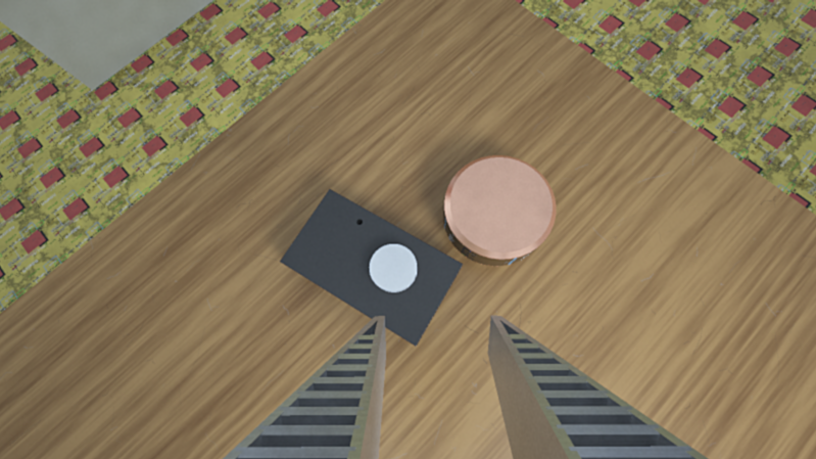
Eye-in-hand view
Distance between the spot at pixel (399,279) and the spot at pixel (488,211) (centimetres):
8 cm
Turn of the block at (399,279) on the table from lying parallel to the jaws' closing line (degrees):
31°
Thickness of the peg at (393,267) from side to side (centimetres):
3 cm
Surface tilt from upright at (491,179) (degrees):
90°
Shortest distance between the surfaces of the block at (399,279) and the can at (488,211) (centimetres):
1 cm
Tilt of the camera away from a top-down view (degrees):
17°
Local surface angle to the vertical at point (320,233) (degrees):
90°
